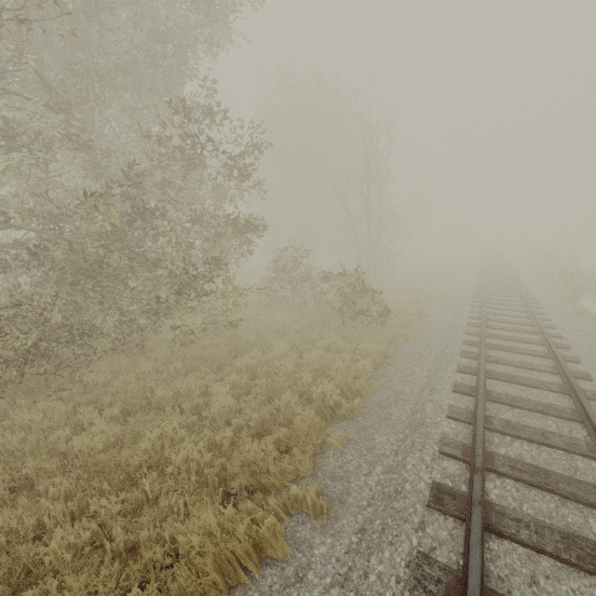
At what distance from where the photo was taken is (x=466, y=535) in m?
3.07

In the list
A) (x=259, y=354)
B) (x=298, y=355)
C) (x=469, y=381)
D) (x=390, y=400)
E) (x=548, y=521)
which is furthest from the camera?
(x=298, y=355)

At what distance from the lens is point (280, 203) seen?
2683 cm

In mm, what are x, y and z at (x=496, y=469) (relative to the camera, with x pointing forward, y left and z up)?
(3939, -2628, -2271)

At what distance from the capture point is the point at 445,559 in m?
2.93

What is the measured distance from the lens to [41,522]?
374 cm

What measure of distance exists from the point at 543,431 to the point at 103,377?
879 cm

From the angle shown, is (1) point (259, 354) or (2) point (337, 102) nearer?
(1) point (259, 354)

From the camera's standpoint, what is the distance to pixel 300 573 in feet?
9.68

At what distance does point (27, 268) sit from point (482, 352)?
447 inches

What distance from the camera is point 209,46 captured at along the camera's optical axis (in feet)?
32.2

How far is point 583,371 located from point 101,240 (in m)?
11.9

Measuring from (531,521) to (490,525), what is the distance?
48 cm

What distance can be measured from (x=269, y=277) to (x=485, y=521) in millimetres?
11744

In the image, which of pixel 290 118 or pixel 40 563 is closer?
pixel 40 563

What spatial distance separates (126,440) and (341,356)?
5714 mm

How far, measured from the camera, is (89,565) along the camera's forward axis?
3539 millimetres

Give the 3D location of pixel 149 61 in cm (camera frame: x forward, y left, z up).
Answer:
(879, 438, 696)

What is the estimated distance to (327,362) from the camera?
25.3 feet

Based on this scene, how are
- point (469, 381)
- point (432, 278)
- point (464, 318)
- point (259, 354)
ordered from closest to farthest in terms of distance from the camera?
point (469, 381) < point (259, 354) < point (464, 318) < point (432, 278)

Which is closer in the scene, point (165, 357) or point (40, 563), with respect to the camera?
point (40, 563)

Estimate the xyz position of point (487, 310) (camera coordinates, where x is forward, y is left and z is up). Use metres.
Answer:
(11.95, -7.60, -0.50)

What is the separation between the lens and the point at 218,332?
10.9m
